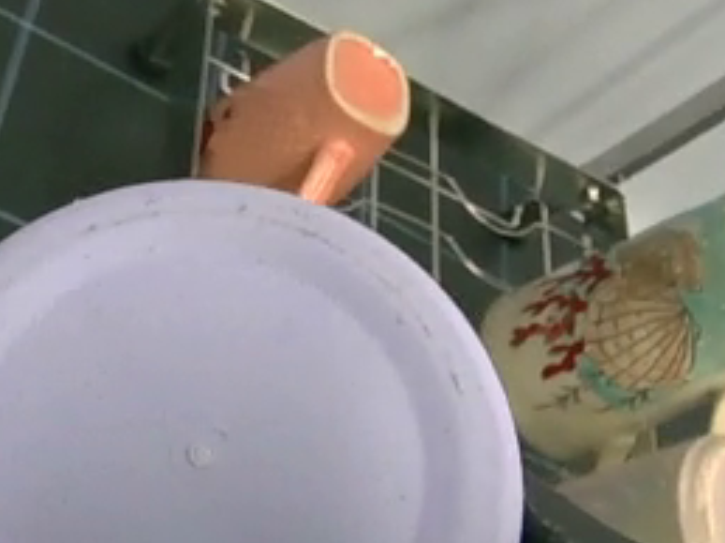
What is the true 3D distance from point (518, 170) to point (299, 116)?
Roughly 24.5 cm.
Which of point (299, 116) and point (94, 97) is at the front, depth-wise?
Point (299, 116).
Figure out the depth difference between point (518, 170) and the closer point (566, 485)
Roughly 15.6 cm.
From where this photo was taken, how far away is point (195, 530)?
Roughly 9.8 cm.
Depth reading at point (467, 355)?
Roughly 11.3 cm.
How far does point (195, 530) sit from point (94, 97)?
Roughly 46.3 cm.
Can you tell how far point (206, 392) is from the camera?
Roughly 10.4 cm.
